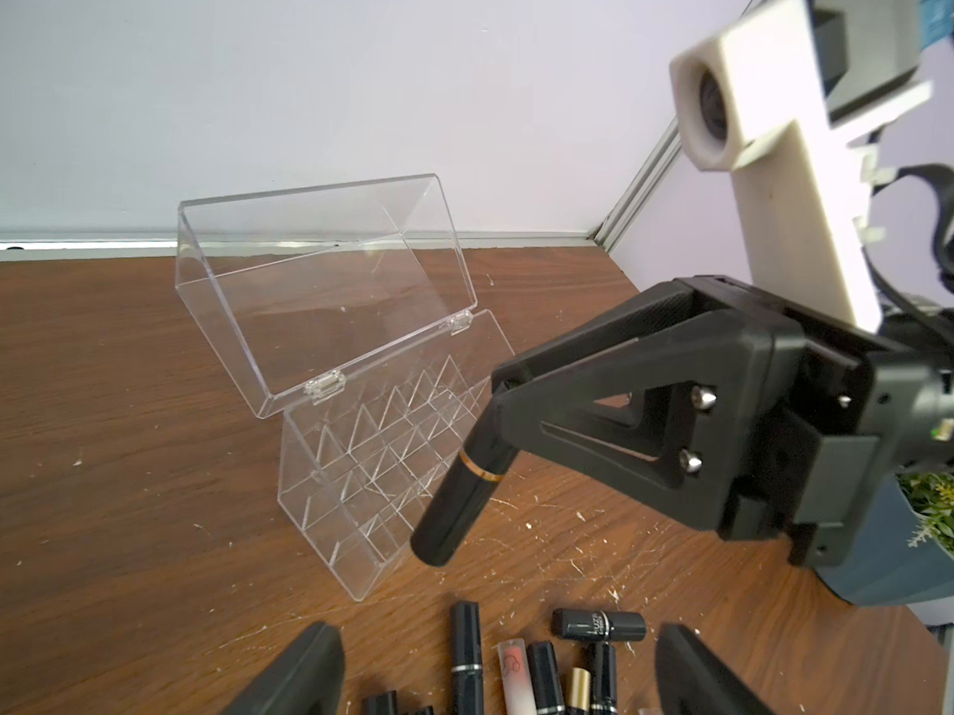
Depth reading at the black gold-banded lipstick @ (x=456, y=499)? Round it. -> 16 centimeters
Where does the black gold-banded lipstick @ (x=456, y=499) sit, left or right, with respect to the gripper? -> Left
